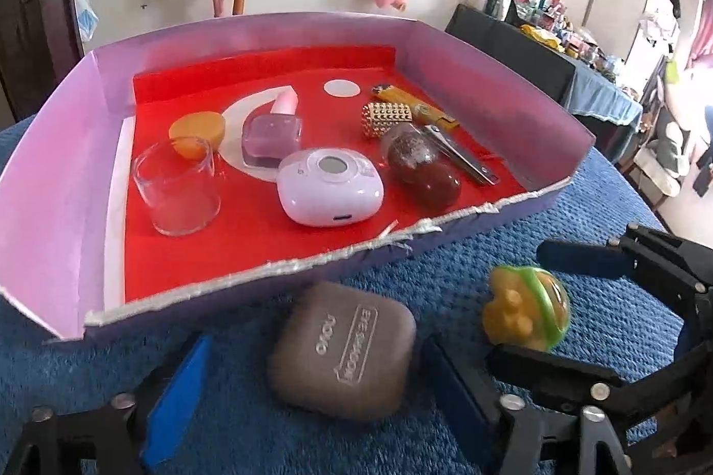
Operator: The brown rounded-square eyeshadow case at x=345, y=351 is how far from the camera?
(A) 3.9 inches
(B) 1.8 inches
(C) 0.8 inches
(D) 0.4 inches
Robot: (A) 3.9 inches
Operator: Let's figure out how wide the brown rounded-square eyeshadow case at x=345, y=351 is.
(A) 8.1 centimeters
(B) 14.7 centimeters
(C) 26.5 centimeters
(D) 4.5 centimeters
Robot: (D) 4.5 centimeters
